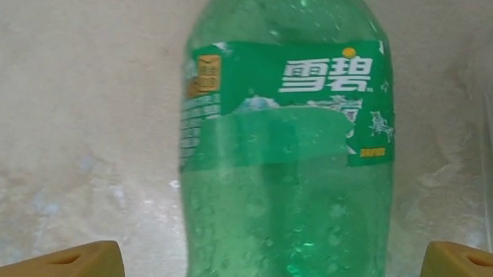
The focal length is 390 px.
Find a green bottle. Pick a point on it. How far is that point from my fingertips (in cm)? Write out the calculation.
Where the fingertips would meet: at (272, 259), depth ≈ 9.4 cm
Green bottle: at (286, 181), depth ≈ 9.0 cm
Forward = object depth - fingertip depth = 9.0 - 9.4 = -0.4 cm
Right of the fingertips ≈ 0.3 cm
Down from the fingertips ≈ -2.0 cm
Total distance = sqrt(forward^2 + right^2 + down^2) = sqrt((-0.4)^2 + 0.3^2 + (-2.0)^2) = 2.1 cm
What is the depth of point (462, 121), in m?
0.13
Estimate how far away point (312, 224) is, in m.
0.09
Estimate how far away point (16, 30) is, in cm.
17.2
